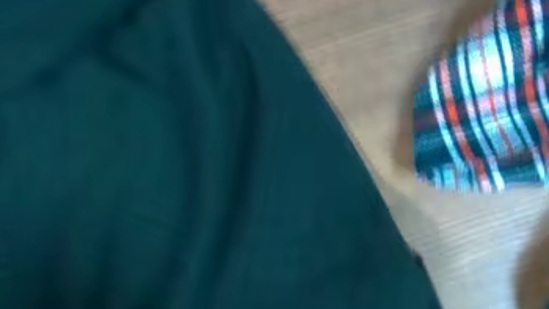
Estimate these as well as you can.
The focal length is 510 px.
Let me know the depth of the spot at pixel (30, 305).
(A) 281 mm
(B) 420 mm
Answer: (A) 281 mm
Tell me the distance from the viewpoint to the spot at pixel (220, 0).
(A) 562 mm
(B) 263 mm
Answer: (B) 263 mm
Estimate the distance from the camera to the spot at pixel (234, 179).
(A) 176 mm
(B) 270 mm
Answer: (B) 270 mm
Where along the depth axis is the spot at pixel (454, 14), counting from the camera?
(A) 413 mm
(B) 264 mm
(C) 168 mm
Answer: (B) 264 mm
